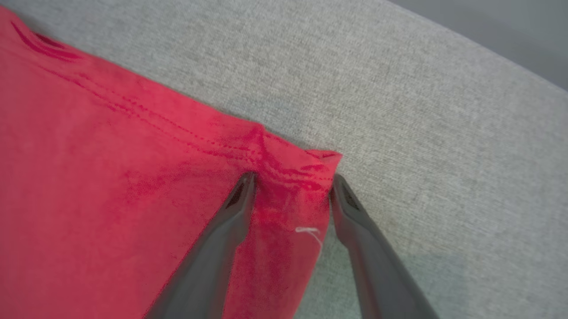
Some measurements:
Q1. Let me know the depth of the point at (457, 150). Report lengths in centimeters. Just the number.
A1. 10.9

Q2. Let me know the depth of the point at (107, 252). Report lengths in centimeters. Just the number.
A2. 10.7

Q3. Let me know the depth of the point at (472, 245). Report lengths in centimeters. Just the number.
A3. 10.4

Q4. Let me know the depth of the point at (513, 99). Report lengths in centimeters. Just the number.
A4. 11.3

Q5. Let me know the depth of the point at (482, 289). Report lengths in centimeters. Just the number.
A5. 10.4

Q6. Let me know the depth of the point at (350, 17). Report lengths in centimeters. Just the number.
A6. 11.2

